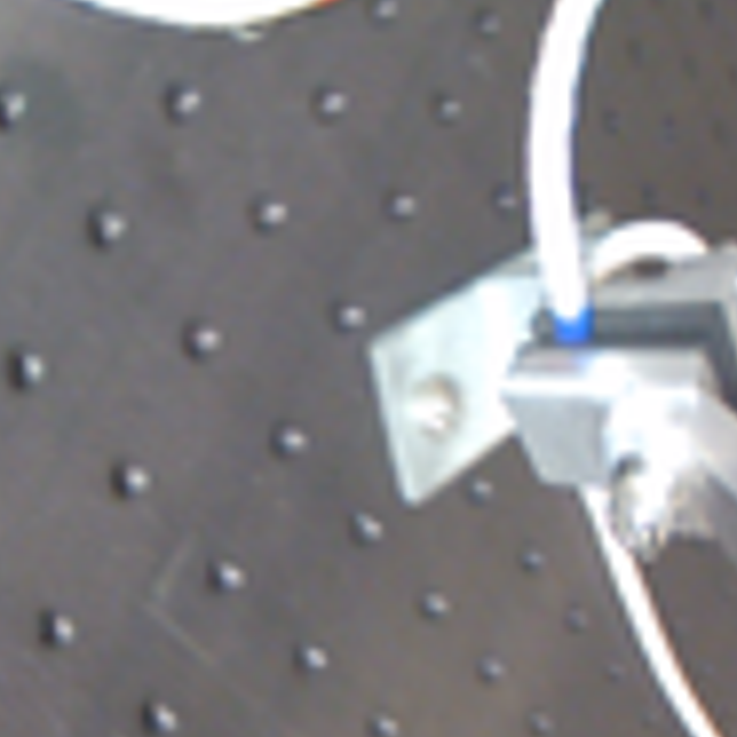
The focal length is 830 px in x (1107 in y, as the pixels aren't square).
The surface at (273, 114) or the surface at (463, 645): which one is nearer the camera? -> surface at (273, 114)
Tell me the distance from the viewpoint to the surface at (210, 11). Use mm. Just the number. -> 156
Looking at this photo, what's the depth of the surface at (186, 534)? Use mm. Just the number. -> 156
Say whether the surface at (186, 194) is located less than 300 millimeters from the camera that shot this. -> Yes.
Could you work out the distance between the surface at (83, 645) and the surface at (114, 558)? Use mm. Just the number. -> 13
